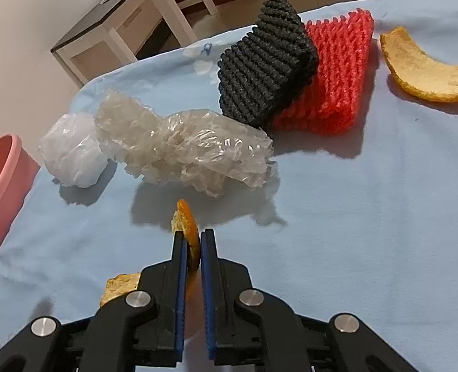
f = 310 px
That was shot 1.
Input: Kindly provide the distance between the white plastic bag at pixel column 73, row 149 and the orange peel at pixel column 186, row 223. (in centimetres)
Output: 14.0 centimeters.
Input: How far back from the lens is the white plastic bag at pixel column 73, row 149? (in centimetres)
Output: 21.0 centimeters.
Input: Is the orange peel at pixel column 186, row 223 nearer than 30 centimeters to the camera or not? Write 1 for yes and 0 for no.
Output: 1
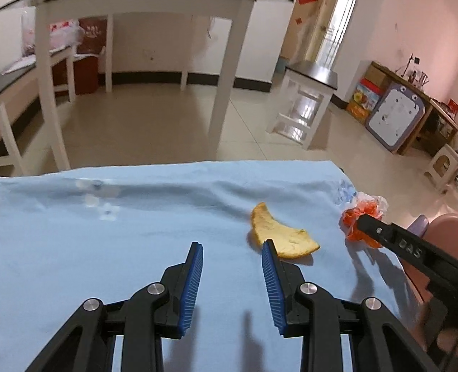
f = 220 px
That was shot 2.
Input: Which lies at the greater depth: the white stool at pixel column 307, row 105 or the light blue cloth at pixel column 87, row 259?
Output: The white stool.
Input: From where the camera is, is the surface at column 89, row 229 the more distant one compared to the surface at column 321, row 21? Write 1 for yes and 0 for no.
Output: 0
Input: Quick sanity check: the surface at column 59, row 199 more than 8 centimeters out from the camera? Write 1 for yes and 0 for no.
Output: 1
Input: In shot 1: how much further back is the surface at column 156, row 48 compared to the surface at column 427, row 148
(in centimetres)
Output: 144.9 centimeters.
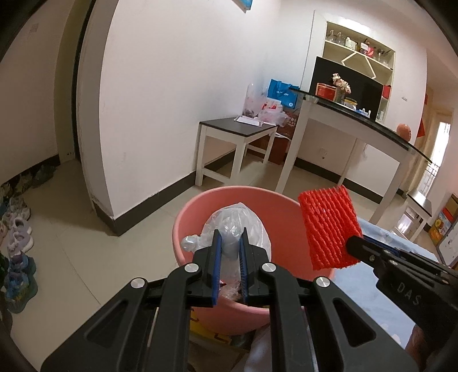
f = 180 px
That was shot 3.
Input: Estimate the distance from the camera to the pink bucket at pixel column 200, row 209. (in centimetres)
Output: 27.7 centimeters.
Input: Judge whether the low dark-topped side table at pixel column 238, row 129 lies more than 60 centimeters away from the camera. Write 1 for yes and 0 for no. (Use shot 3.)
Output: 1
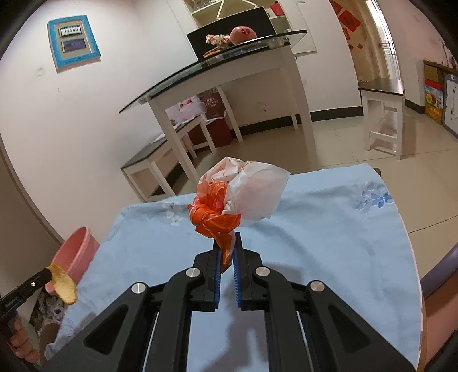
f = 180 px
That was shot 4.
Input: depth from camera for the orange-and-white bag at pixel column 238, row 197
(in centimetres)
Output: 9.3 centimeters.
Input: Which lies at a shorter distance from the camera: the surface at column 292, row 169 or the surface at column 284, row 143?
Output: The surface at column 292, row 169.
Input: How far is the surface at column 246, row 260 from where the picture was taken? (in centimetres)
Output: 8.8 centimeters.
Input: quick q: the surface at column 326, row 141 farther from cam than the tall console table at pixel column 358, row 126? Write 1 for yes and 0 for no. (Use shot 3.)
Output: 1
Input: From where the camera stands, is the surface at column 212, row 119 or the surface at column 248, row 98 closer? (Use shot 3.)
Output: The surface at column 212, row 119.
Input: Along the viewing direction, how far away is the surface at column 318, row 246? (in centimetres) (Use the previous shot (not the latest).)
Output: 14.7 centimeters.
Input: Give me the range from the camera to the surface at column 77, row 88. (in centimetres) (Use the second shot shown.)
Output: 128.7 centimeters.
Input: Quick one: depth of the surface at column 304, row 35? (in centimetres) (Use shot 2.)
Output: 268.2 centimeters.
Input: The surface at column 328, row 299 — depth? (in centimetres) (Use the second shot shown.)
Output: 6.8 centimeters.
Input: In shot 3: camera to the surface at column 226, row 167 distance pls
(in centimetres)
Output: 163.1 centimeters.
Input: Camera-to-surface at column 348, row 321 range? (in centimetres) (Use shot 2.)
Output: 6.1 centimeters.
